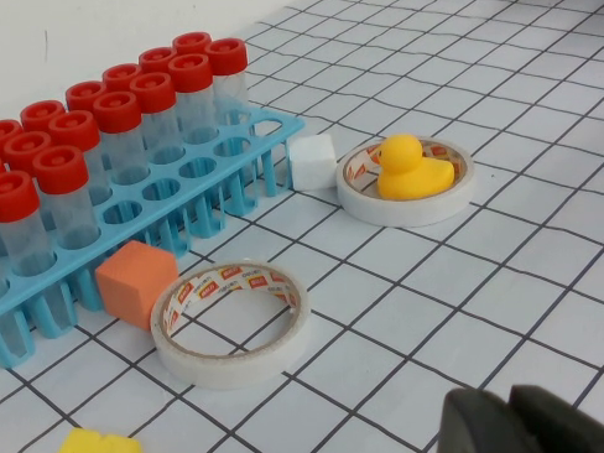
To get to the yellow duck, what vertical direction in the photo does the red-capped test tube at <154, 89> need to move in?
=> down
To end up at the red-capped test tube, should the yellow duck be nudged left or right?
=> left
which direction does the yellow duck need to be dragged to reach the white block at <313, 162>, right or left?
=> left
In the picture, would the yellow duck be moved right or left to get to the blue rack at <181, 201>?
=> left
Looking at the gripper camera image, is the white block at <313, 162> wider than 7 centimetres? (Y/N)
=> N
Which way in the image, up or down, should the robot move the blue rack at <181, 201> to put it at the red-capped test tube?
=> up
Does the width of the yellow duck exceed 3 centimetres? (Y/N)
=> Y
